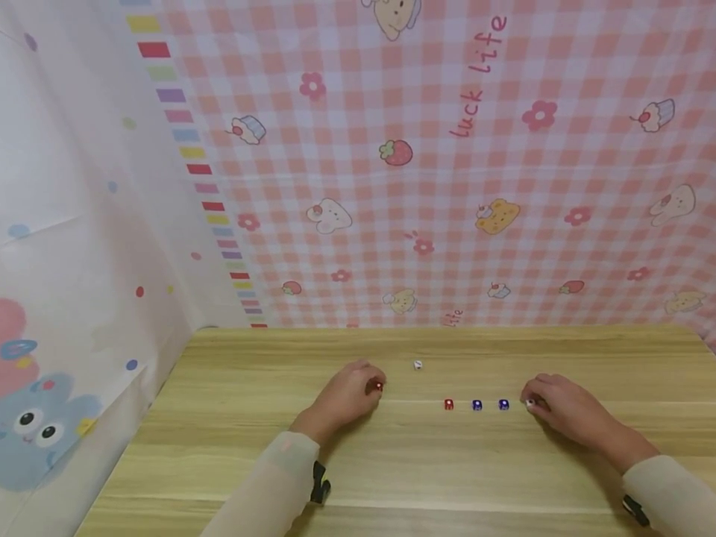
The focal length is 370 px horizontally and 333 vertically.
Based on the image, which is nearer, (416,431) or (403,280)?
(416,431)

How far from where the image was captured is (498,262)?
2.035 ft

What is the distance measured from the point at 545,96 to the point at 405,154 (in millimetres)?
183

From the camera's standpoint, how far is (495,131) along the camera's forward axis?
473 millimetres

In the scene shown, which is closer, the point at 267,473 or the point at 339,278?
the point at 267,473

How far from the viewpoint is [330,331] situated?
786 mm

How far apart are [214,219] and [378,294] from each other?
32.0cm

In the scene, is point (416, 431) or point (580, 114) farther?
point (416, 431)

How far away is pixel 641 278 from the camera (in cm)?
60.9

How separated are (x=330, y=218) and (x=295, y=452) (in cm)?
36.2

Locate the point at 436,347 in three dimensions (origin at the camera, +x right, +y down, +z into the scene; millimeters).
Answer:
(152, 170, 716)

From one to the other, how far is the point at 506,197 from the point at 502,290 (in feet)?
0.699

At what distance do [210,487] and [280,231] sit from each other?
0.437m

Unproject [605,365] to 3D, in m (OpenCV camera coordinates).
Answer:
(0.441, 0.193, 0.639)

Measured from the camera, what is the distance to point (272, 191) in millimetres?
569

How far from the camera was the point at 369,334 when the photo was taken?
767mm

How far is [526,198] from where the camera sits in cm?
53.3

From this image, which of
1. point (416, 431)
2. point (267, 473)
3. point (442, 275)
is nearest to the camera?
point (267, 473)

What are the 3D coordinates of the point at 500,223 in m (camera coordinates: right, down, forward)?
(0.221, -0.078, 0.567)

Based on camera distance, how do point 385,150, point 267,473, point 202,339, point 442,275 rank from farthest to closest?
point 202,339, point 442,275, point 385,150, point 267,473

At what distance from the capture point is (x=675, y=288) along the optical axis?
626mm

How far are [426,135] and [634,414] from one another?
57.7 cm

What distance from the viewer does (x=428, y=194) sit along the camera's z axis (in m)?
0.547
